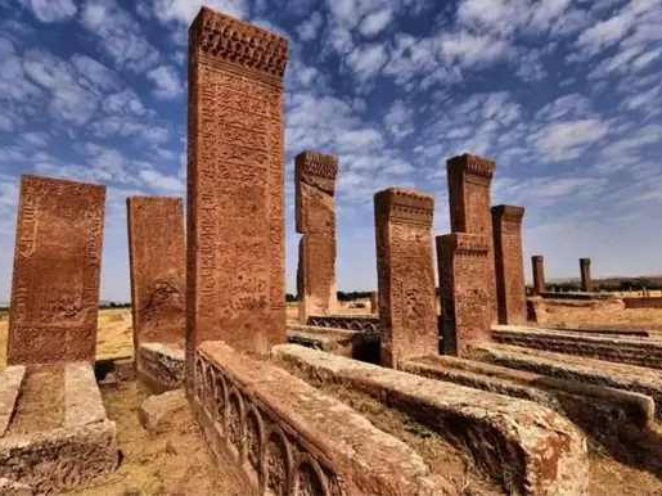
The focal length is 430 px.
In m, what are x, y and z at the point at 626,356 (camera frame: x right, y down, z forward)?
(4.17, 1.53, 6.12)

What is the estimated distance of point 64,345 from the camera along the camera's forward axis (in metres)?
6.71

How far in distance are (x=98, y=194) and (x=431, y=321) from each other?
5.89 metres

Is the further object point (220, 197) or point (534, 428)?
point (220, 197)

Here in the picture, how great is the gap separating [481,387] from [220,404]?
2830 mm

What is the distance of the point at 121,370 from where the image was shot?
768 cm

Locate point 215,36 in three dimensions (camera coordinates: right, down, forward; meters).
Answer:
(-1.32, -2.41, 4.89)

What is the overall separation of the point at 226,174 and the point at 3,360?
9.20 metres

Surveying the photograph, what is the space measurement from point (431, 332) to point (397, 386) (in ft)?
12.8

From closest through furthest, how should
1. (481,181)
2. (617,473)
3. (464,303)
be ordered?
1. (617,473)
2. (464,303)
3. (481,181)

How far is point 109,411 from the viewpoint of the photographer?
18.6ft

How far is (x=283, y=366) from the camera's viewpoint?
13.7 ft

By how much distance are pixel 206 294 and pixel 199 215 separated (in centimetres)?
86

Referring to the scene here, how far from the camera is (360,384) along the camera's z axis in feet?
10.7

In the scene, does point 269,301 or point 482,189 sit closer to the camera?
point 269,301

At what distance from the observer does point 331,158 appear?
37.4ft

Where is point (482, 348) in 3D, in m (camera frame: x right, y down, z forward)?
(2.37, 1.57, 6.76)

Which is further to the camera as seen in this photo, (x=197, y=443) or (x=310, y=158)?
(x=310, y=158)

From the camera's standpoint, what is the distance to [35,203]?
6.65 metres

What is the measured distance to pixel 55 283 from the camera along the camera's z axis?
22.0 ft

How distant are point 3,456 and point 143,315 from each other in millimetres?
4784

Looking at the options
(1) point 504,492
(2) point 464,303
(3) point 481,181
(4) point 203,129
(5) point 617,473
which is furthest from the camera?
(3) point 481,181

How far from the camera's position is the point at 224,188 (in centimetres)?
482
